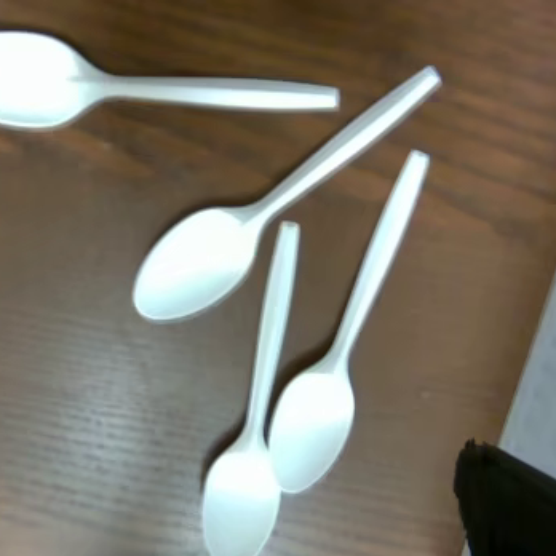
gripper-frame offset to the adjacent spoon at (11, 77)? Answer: 82 mm left; 57 mm up; 160 mm forward
